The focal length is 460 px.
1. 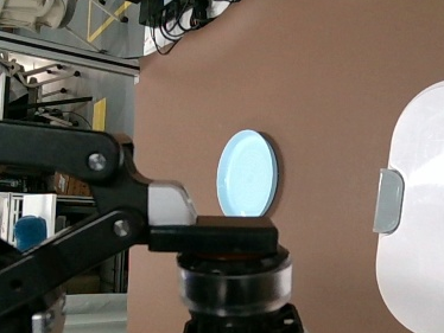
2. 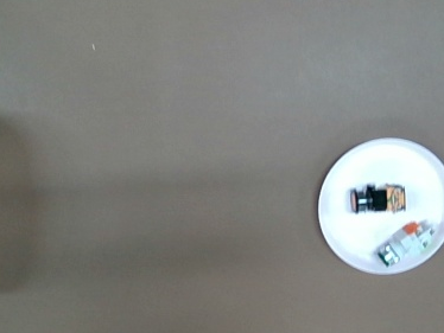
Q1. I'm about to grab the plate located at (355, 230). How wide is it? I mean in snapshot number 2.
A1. roughly 18.8 centimeters

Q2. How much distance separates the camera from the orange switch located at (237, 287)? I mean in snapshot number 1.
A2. roughly 12.4 centimeters

